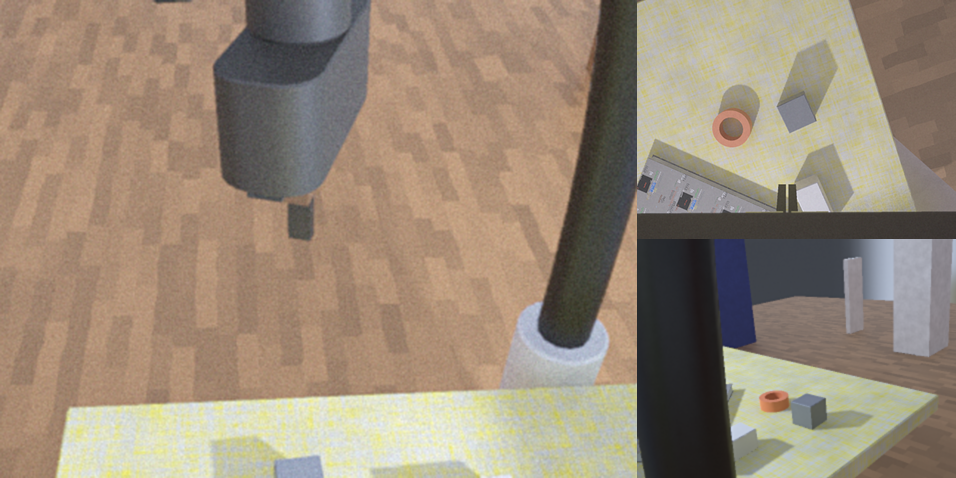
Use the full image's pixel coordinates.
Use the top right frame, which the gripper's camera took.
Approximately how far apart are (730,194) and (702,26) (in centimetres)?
23.2

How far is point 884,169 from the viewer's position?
17.76 inches

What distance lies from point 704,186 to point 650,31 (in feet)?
0.721

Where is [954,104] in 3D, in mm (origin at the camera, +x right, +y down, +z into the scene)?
(526, -50, 1055)

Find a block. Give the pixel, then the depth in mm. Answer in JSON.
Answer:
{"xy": [812, 195], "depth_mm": 428}

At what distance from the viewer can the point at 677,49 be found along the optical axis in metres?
0.420

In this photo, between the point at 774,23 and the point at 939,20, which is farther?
the point at 939,20

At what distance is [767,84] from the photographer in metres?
0.428

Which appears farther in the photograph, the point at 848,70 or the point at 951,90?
the point at 951,90

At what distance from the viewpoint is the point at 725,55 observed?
421 mm

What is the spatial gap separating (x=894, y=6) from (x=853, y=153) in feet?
2.353

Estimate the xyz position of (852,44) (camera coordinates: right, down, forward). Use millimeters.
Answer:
(74, -99, 416)

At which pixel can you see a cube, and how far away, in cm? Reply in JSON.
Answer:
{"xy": [796, 112], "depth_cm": 39.7}

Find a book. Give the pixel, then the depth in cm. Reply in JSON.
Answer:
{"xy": [686, 192], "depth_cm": 44.5}

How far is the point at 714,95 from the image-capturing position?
43.2cm

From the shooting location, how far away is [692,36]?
41.6 cm

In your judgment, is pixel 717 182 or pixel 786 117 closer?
pixel 786 117

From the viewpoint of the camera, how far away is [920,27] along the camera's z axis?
1.006 metres

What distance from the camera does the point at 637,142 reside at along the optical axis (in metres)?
0.447

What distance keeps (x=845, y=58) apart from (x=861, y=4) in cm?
65.4
